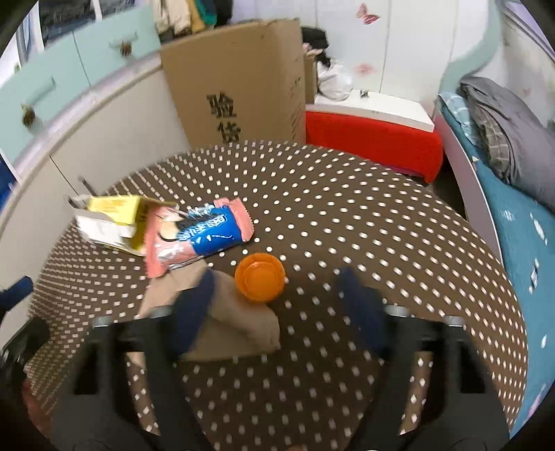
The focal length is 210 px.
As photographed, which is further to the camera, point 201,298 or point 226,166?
point 226,166

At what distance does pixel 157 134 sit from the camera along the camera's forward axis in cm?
67.7

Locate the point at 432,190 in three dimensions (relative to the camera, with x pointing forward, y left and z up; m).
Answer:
(1.049, -0.927, 0.143)

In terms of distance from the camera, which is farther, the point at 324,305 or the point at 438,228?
the point at 438,228

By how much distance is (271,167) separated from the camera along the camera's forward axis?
19.1 centimetres

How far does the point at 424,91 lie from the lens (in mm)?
903

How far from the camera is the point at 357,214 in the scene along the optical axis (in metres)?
0.153

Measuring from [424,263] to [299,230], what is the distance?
95 mm

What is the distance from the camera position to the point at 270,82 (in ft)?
1.839

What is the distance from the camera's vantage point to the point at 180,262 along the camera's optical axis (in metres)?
0.130

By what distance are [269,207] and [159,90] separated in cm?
78.2

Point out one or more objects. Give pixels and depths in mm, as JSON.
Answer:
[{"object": "blue-and-pink snack wrapper", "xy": [205, 236], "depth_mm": 134}, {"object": "torn yellow carton", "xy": [111, 222], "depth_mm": 121}, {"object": "polka-dot desk", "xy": [347, 215], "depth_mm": 153}, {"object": "tan crumpled paper", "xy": [236, 326], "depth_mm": 102}, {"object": "orange bottle cap", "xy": [260, 278], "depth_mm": 120}]

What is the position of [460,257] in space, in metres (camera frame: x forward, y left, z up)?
(0.119, -0.140, -0.034)

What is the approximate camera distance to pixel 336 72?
2.873 ft

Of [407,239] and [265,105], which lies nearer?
[407,239]

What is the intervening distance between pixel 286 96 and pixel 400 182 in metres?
0.583

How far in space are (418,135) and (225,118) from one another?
89.7 cm

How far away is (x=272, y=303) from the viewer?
0.389 ft
